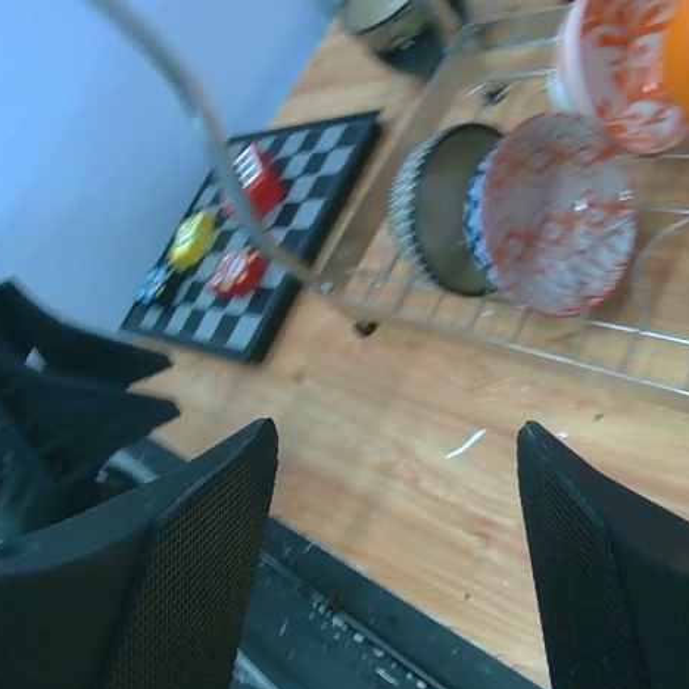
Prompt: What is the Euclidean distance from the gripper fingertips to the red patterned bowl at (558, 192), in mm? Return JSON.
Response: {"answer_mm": 304}

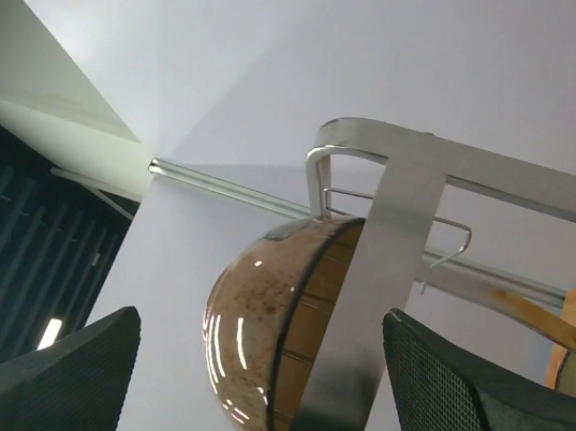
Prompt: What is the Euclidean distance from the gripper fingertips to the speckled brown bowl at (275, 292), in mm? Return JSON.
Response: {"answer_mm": 45}

